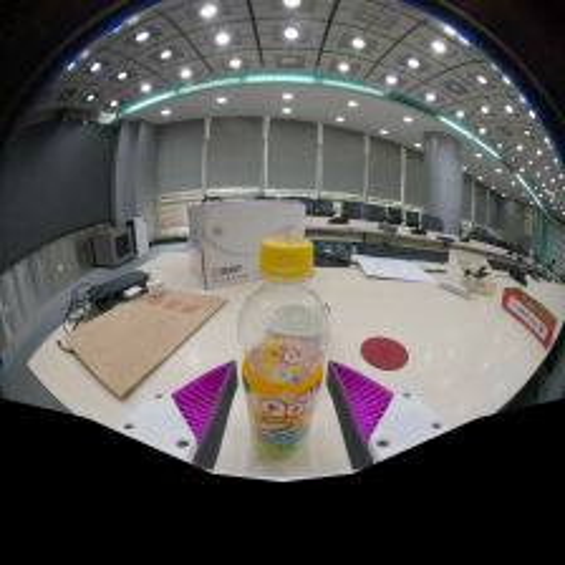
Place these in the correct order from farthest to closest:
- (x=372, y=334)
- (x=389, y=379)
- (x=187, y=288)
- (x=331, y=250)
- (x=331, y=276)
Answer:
(x=331, y=250) → (x=331, y=276) → (x=187, y=288) → (x=372, y=334) → (x=389, y=379)

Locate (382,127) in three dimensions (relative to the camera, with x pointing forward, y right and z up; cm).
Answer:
(384.3, 235.9, 366.6)

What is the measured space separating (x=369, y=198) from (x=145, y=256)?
557.6 cm

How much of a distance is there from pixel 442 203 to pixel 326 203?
2735 mm

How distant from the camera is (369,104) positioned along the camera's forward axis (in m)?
2.807

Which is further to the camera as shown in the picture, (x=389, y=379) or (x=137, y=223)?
(x=137, y=223)

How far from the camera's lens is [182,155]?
4.195 meters

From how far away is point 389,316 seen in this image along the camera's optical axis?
17.99 inches

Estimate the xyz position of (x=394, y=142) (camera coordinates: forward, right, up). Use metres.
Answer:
(4.738, 3.207, 3.989)

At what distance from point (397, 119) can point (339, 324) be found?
4968 millimetres

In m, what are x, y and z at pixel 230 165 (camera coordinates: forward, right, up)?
(4.544, -1.217, 2.723)

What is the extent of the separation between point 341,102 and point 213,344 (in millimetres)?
4522

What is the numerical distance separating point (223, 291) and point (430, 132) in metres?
5.386

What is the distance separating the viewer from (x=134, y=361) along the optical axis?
0.276m

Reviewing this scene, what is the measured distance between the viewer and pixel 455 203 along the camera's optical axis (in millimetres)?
3266

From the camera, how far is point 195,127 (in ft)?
13.008

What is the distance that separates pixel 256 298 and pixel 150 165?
5.412m

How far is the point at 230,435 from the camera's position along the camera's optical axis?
199 mm

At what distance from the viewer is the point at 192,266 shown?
671 millimetres

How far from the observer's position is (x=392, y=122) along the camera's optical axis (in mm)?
3377

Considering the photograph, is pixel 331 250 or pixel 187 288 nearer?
pixel 187 288

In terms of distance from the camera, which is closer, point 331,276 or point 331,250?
point 331,276

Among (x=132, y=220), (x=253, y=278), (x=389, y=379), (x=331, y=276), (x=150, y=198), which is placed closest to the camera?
(x=389, y=379)
